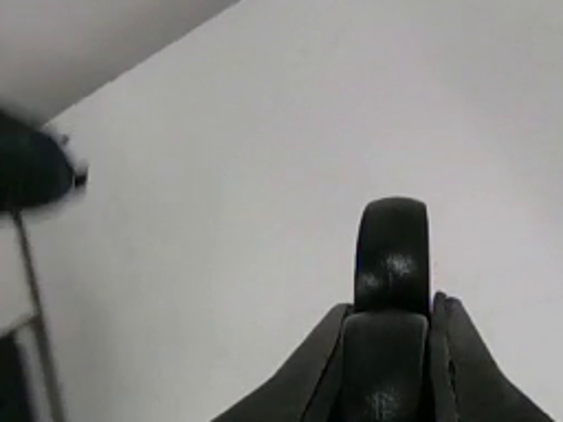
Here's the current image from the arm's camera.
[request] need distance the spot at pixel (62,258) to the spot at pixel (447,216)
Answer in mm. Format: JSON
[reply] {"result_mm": 282}
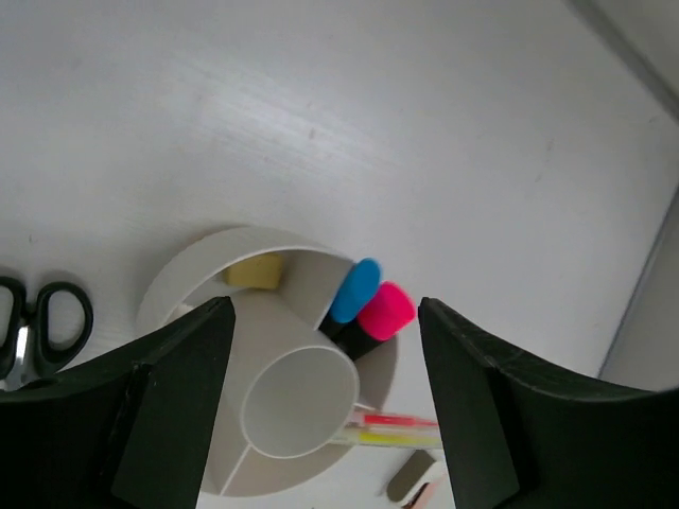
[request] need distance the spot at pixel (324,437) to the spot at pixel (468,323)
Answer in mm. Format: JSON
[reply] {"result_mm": 134}
